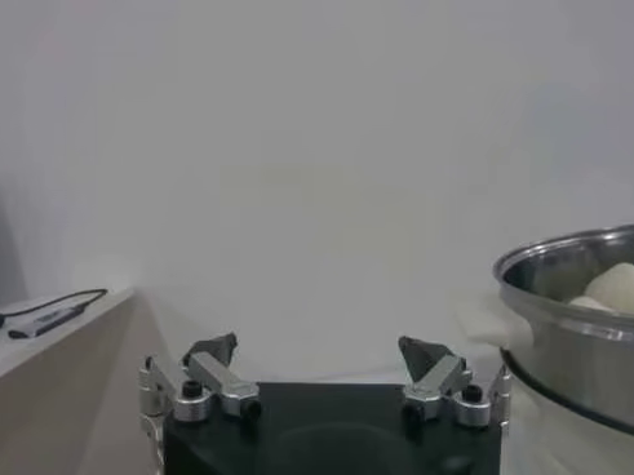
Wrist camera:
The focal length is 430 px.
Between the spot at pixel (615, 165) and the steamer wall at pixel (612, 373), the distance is four hundred eighty-five millimetres.
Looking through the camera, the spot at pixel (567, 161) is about six hundred thirty-one millimetres away.
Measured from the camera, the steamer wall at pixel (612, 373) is two hundred fifty-nine millimetres away.
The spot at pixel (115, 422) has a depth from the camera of seven hundred fifty-two millimetres.
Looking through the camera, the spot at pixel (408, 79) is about six hundred thirty-three millimetres away.
